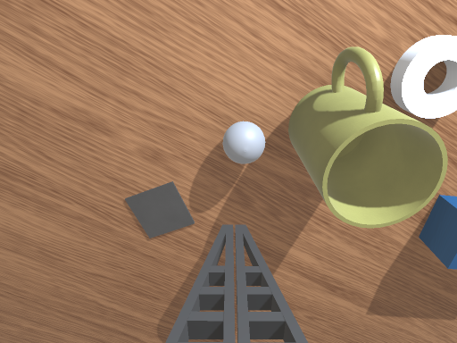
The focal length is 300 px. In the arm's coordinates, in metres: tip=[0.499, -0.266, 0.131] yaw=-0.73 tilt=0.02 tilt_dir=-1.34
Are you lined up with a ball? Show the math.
Ball: pixel (244, 142)
Going straight down, the gripper lands at: (228, 119)
Gap right in the image ≈ 0.013 m
Gap up in the image ≈ -0.010 m
Image right, in the arm's axes = (cos(yaw), sin(yaw)) = (cos(-0.73), sin(-0.73)) = (0.745, -0.667)
Image up, in the arm's axes = (-sin(yaw), cos(yaw)) = (0.667, 0.745)
Move = gap right · image right + gap up · image up = 0.013 · (0.745, -0.667) + (-0.010) · (0.667, 0.745) = (0.003, -0.016) m
New position = tip + move = (0.499, -0.266) + (0.003, -0.016) = (0.502, -0.282) m
Distance to move = √(0.003² + (-0.016)²) = 0.016 m
Lined up (within 0.02 m)? 0.016 < 0.02, so yes
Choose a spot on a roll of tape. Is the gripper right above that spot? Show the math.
Roll of tape: pixel (415, 72)
Going straight down, the gripper lands at: (228, 119)
Gap right in the image ≈ 0.160 m
Gap up in the image ≈ 0.044 m
Image right, in the arm's axes = (cos(yaw), sin(yaw)) = (cos(-0.73), sin(-0.73)) = (0.745, -0.667)
Image up, in the arm's axes = (-sin(yaw), cos(yaw)) = (0.667, 0.745)
Move = gap right · image right + gap up · image up = 0.160 · (0.745, -0.667) + 0.044 · (0.667, 0.745) = (0.149, -0.074) m
New position = tip + move = (0.499, -0.266) + (0.149, -0.074) = (0.648, -0.340) m
Distance to move = √(0.149² + (-0.074)²) = 0.166 m
Lined up (within 0.02 m)? 0.166 ≥ 0.02, so no
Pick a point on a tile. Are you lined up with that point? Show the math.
Tile: pixel (160, 210)
Going straight down, the gripper lands at: (228, 119)
Gap right in the image ≈ -0.077 m
Gap up in the image ≈ -0.103 m
Image right, in the arm's axes = (cos(yaw), sin(yaw)) = (cos(-0.73), sin(-0.73)) = (0.745, -0.667)
Image up, in the arm's axes = (-sin(yaw), cos(yaw)) = (0.667, 0.745)
Move = gap right · image right + gap up · image up = -0.077 · (0.745, -0.667) + (-0.103) · (0.667, 0.745) = (-0.126, -0.025) m
New position = tip + move = (0.499, -0.266) + (-0.126, -0.025) = (0.373, -0.291) m
Distance to move = √((-0.126)² + (-0.025)²) = 0.128 m
Lined up (within 0.02 m)? 0.128 ≥ 0.02, so no
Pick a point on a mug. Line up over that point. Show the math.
Mug: pixel (375, 159)
Going straight down, the gripper lands at: (228, 119)
Gap right in the image ≈ 0.130 m
Gap up in the image ≈ -0.027 m
Image right, in the arm's axes = (cos(yaw), sin(yaw)) = (cos(-0.73), sin(-0.73)) = (0.745, -0.667)
Image up, in the arm's axes = (-sin(yaw), cos(yaw)) = (0.667, 0.745)
Move = gap right · image right + gap up · image up = 0.130 · (0.745, -0.667) + (-0.027) · (0.667, 0.745) = (0.079, -0.107) m
New position = tip + move = (0.499, -0.266) + (0.079, -0.107) = (0.578, -0.373) m
Distance to move = √(0.079² + (-0.107)²) = 0.133 m
Lined up to begin with (within 0.02 m)? 0.133 ≥ 0.02, so no
